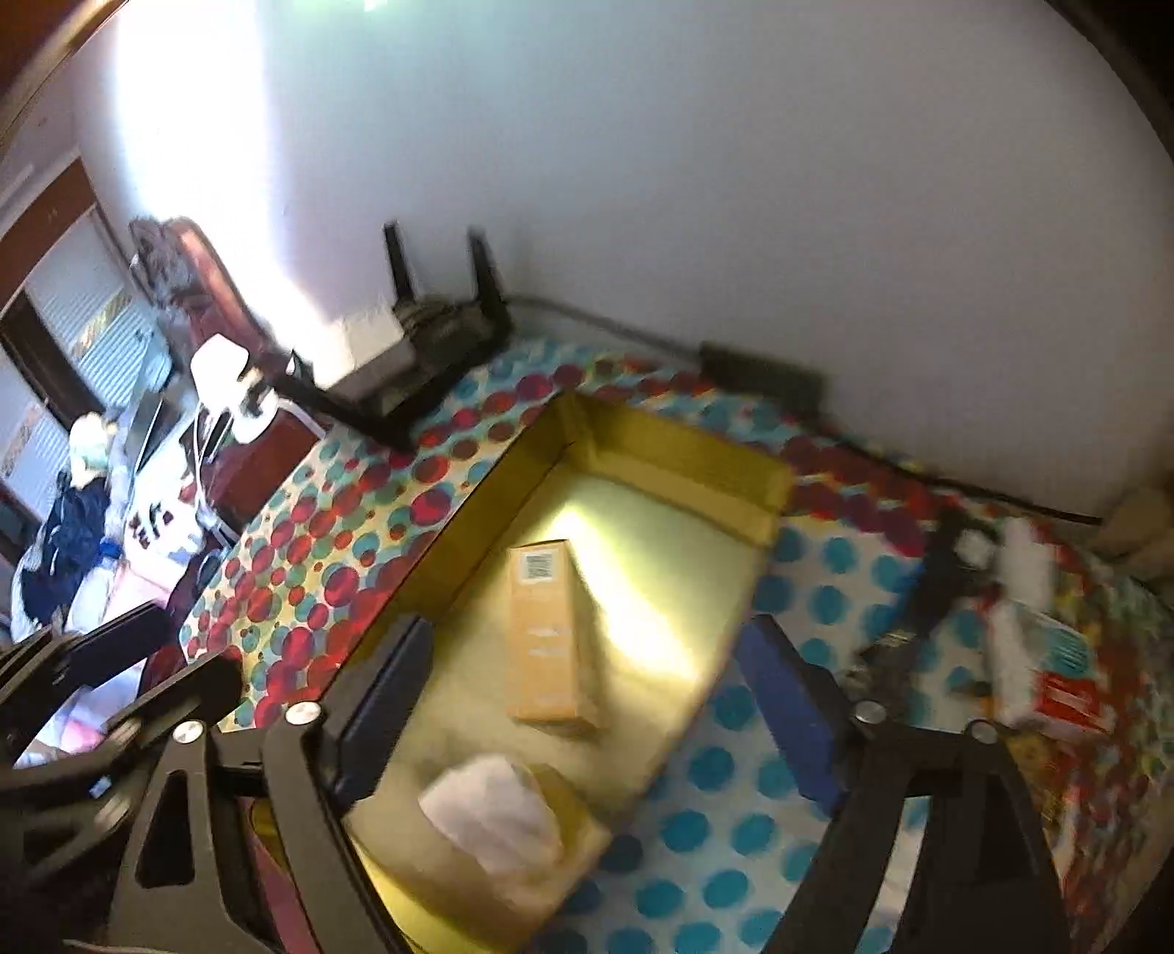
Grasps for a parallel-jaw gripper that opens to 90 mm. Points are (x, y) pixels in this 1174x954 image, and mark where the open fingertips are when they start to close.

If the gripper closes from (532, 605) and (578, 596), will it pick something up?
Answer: No

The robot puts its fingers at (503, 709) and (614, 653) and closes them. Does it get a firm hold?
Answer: Yes

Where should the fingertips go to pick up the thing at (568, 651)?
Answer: [[507, 649], [609, 639]]

